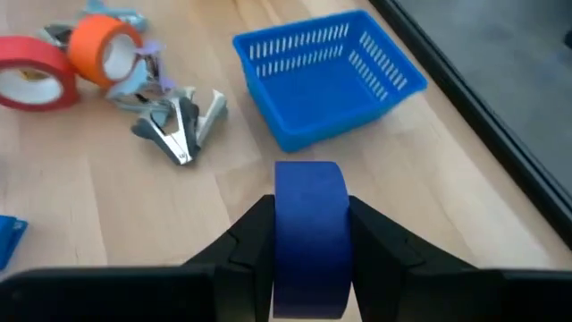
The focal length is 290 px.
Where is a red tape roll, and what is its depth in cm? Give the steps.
Position in the image: (34, 92)
Edges: (39, 40), (39, 110)
Span in the image = 110 - 40 = 70 px
Physical span ≈ 5.9 cm
Depth = focal length × physical span / span in the image = 290 × 5.9 / 70 = 24.4 cm
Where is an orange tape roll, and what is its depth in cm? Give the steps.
Position in the image: (105, 40)
Edges: (88, 79), (117, 19)
Span in the image = √((117 - 88)² + (79 - 19)²) = 67 px
Physical span ≈ 5.6 cm
Depth = focal length × physical span / span in the image = 290 × 5.6 / 67 = 24.2 cm
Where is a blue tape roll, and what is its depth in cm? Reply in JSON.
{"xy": [313, 259], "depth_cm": 8.7}
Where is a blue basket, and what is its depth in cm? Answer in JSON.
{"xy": [331, 74], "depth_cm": 33.0}
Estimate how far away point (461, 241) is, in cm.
26.2
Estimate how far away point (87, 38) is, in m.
0.232
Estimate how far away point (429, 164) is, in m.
0.297
